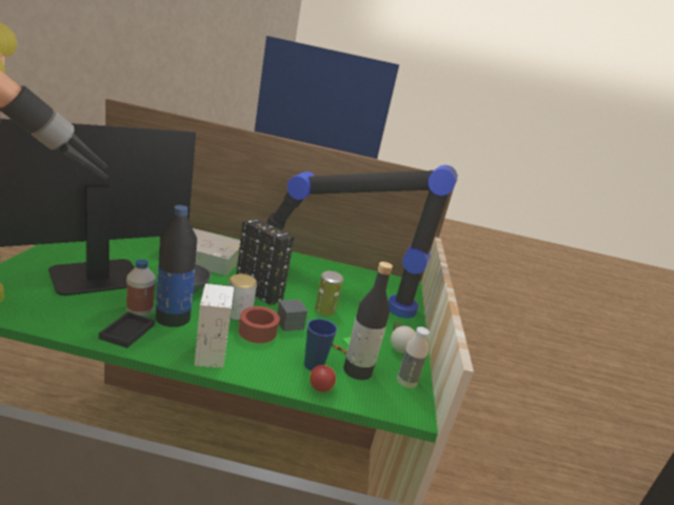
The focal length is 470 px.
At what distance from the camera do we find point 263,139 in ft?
5.355

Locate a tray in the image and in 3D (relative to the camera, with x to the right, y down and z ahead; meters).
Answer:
(126, 329), at (-0.515, 0.190, 1.151)

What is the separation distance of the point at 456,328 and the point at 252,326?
505 millimetres

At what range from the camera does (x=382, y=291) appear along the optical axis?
1086mm

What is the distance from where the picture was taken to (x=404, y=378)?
1163 millimetres

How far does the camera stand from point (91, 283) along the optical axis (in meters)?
1.293

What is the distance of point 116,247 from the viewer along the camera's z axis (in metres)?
1.531

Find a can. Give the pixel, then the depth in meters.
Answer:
(241, 294), 1.250 meters

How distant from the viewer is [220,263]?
1492 millimetres

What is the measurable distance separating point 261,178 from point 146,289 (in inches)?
25.48

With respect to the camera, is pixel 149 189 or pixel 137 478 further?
pixel 149 189

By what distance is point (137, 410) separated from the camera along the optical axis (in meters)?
2.032

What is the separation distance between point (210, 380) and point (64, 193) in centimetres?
61.6

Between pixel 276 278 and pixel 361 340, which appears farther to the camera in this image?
pixel 276 278

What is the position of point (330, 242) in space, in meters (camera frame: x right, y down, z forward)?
(-0.025, -0.037, 1.747)

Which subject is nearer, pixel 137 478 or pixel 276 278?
pixel 137 478

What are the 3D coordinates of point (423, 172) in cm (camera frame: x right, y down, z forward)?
(25.0, -23.2, 135.2)

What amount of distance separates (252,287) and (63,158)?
56.5cm

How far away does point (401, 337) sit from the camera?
126.4 cm

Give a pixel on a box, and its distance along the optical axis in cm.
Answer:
(265, 259), 135.8 cm
